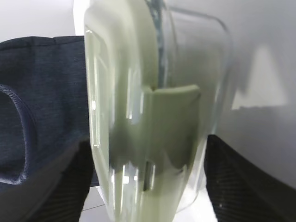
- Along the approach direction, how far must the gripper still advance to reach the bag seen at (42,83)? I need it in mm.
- Estimated 206 millimeters.
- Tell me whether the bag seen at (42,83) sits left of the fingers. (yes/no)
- Yes
